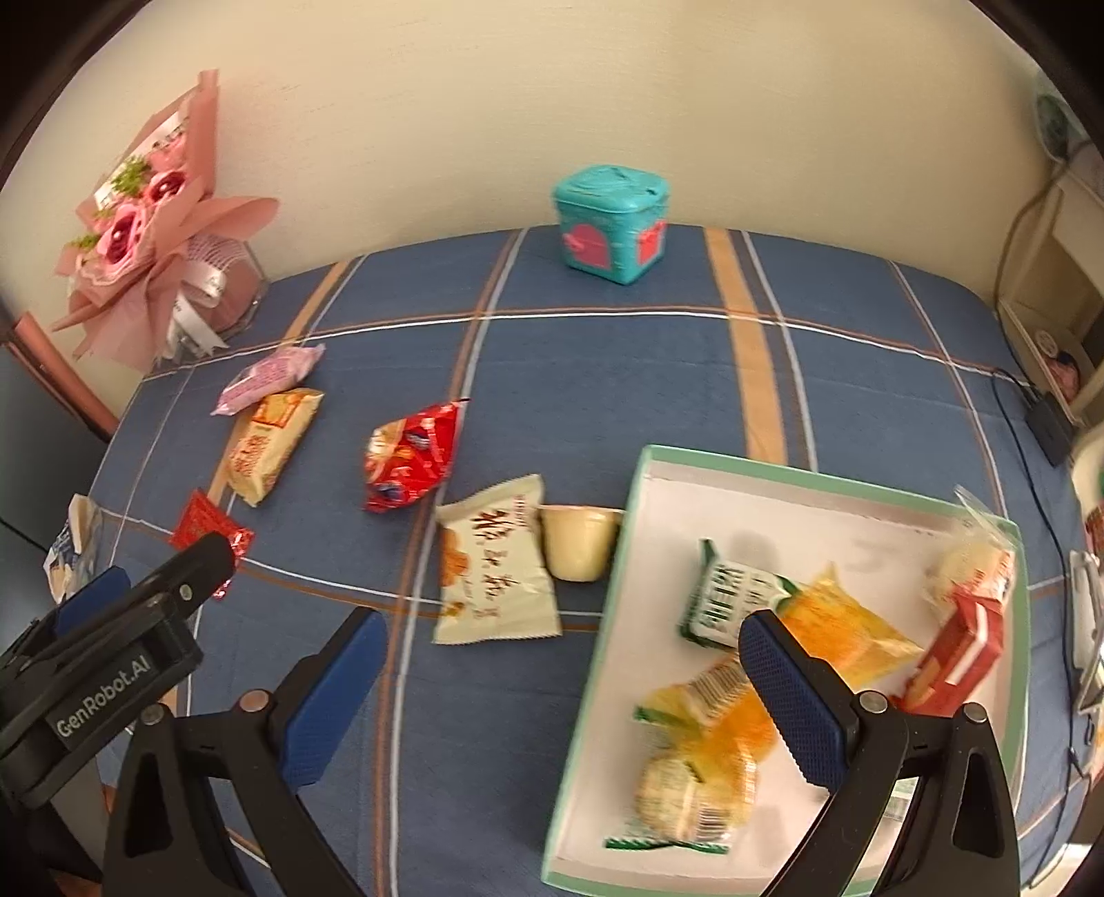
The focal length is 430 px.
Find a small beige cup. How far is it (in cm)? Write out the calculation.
Pixel: (578, 542)
Endpoints: (578, 582), (581, 505)
Size in the image = sqrt((581 - 578)^2 + (582 - 505)^2) = 77 px
Real size ≈ 3.9 cm
Distance = focal length * real size / size in the image = 430 * 3.9 / 77 = 21.8 cm
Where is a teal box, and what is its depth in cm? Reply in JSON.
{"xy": [611, 221], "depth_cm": 27.4}
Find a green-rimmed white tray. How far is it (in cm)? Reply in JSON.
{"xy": [632, 539], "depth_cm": 20.7}
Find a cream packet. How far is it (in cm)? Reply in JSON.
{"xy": [494, 559], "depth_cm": 21.5}
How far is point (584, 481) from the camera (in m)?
0.248
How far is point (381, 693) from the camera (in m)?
0.203
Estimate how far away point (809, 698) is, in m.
0.067
